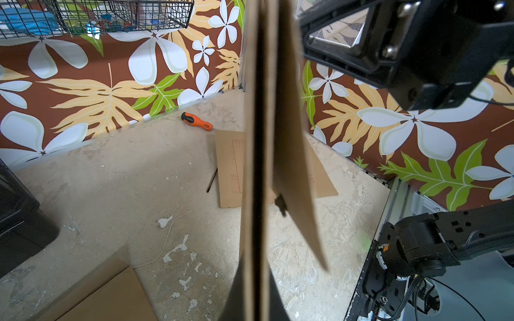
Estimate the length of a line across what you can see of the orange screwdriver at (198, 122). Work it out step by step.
Real size: about 10.9 cm
Opposite edges: (181, 116), (212, 127)
Apparent size = sqrt((212 - 181)^2 + (127 - 116)^2) = 33 px
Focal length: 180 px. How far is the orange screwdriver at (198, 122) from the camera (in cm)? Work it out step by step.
Depth = focal length * real size / apparent size = 180 * 10.9 / 33 = 59.5 cm
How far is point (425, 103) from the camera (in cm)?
11.1
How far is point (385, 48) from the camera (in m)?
0.117
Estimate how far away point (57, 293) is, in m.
0.293
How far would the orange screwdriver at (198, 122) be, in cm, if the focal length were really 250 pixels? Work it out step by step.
Depth = focal length * real size / apparent size = 250 * 10.9 / 33 = 82.6 cm
